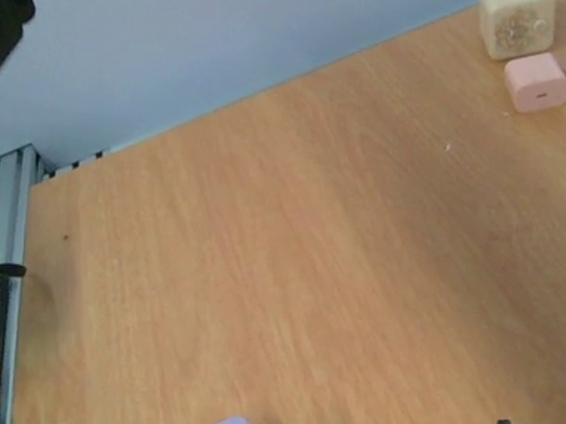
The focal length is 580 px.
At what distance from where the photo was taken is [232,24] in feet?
2.183

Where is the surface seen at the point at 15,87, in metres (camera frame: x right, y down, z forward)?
(-0.296, -0.137, 0.649)

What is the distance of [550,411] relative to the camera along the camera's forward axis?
314 millimetres

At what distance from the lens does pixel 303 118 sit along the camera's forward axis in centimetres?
58.1

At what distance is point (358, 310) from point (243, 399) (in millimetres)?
99

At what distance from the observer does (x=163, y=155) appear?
60.6 centimetres

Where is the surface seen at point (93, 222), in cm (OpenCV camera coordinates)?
(-18.1, 1.0, 55.7)

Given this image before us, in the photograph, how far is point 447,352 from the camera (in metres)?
0.358

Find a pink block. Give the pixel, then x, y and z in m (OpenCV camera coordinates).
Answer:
(537, 81), at (0.207, -0.105, 0.479)

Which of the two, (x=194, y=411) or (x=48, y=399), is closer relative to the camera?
(x=194, y=411)

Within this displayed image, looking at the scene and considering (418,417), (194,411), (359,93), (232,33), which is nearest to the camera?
(418,417)

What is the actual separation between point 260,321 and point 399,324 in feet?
0.326

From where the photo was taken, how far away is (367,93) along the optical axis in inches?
22.96

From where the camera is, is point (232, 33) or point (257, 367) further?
point (232, 33)

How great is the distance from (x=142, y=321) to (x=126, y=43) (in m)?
0.342

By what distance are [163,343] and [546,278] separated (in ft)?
0.888

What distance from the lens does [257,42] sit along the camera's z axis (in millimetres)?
686

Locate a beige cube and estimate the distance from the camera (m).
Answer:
(516,12), 0.525 m

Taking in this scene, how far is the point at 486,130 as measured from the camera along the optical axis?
0.495m
